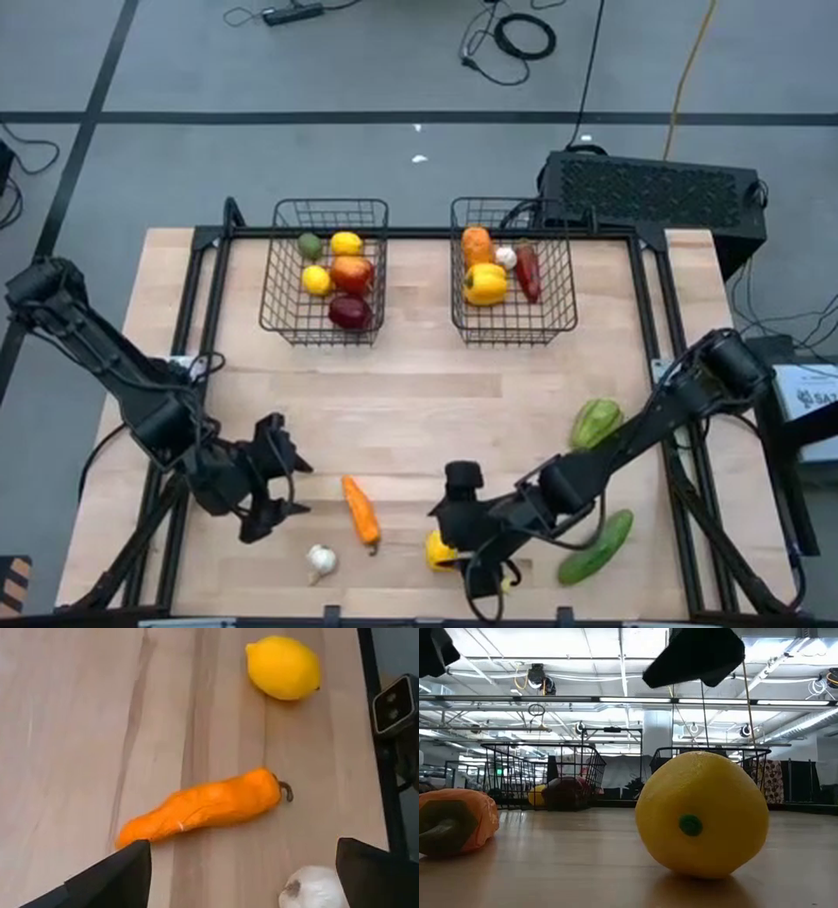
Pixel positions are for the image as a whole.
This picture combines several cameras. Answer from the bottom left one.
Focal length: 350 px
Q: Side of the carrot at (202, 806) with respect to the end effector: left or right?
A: left
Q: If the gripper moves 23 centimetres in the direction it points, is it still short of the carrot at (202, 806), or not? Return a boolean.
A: false
